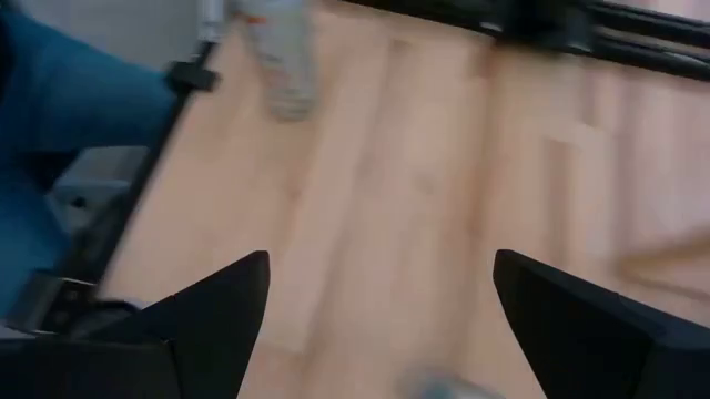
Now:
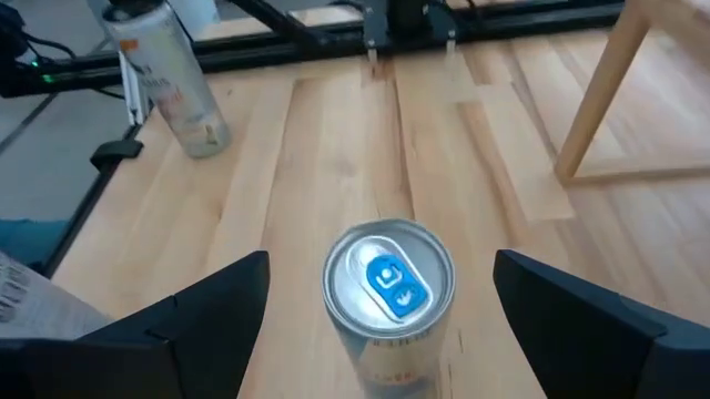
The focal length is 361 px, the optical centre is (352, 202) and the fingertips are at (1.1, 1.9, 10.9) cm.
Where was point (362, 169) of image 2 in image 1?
[441, 193]
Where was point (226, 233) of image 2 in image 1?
[301, 230]
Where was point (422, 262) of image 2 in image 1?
out of view
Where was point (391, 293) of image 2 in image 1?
out of view
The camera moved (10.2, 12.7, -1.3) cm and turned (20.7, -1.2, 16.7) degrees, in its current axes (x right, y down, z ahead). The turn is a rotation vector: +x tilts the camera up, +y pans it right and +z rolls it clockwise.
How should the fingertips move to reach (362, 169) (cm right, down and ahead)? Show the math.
Same point in image 1: (441, 193)
Lens distortion: small
Without the rotation = (441, 193) rotated by (-20.7, 1.2, -16.7) degrees = (466, 298)
Shift in y = 298 - 169 = 129 px
Pixels from centre = 298 - 202 = 96 px
Depth = (focal length × move down - pixels from centre × move ahead) / shift = (361 × 12.7 - 96 × (-1.3)) / 129 = (4584.7 - (-124.8)) / 129 = 4709.5 / 129 = 36.5 cm
Right of the camera = (x - centre x) × depth / focal length = (362 - 352) × 36.5 / 361 = 1.0 cm
Down from the camera = (y - centre y) × depth / focal length = (169 - 202) × 36.5 / 361 = -3.3 cm
Offset = (right, down, depth) - fingertips = (1.0, -3.3, 36.5) - (1.1, 1.9, 10.9) = (-0.1, -5.2, 25.6) cm
Would closing now pinch that exact spot? no
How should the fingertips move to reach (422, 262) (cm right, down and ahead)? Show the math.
Same point in image 1: out of view, so can't triangulate
Depth ≈ 14.2 cm
Right of the camera = (x - centre x) × depth / focal length = (422 - 352) × 14.2 / 361 = 2.8 cm
Down from the camera = (y - centre y) × depth / focal length = (262 - 202) × 14.2 / 361 = 2.4 cm
Offset = (right, down, depth) - fingertips = (2.8, 2.4, 14.2) - (1.1, 1.9, 10.9) = (1.7, 0.5, 3.3) cm
Would closing now pinch that exact spot? no
